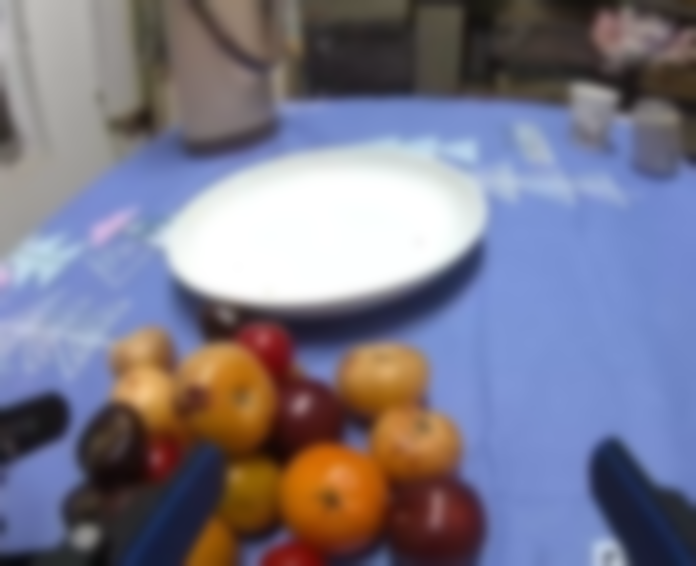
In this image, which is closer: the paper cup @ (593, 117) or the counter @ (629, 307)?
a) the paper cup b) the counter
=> b
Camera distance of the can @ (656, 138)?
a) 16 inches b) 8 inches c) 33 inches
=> a
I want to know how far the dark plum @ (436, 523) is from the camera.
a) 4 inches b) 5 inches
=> b
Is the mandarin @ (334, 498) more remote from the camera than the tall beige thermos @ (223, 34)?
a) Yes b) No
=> b
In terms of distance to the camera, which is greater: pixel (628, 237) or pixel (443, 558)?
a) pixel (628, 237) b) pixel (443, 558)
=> a
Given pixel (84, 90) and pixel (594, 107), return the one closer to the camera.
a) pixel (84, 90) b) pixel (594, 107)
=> b
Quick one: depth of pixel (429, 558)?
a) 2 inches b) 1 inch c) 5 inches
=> c
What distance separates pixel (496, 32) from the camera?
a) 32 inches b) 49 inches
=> b
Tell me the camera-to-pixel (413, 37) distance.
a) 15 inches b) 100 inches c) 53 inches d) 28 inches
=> c
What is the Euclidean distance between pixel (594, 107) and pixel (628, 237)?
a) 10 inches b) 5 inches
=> a
